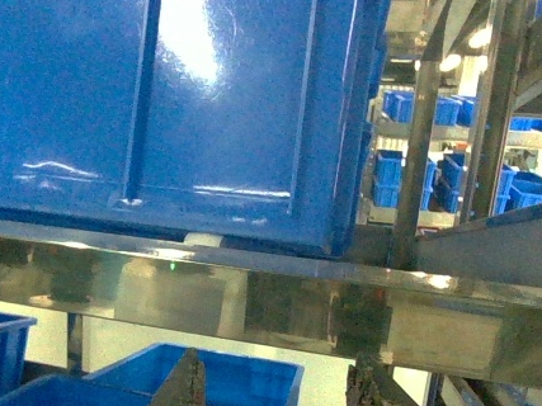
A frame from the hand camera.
What is the depth value of the surface at [145, 368]? Answer: About 953 mm.
What is the direct line distance between the surface at [174, 350] and the surface at [14, 78]? Answer: About 815 mm.
is the surface at [329, 57] further away than 500 mm from cam
True or false? Answer: False.
The surface at [196, 28] closer than 100 mm to the lens? True or false? Answer: False.
Figure out whether the surface at [174, 350] or the surface at [14, 78] is nearer the camera. Answer: The surface at [14, 78].
How much distance lies between the surface at [133, 377] and the surface at [329, 57], point to point? Answer: About 779 mm.
Nearer to camera: the surface at [64, 141], or the surface at [133, 377]? Answer: The surface at [64, 141].
What's the length of the vector from the surface at [64, 141] to the surface at [145, 368]? Answer: About 737 mm.
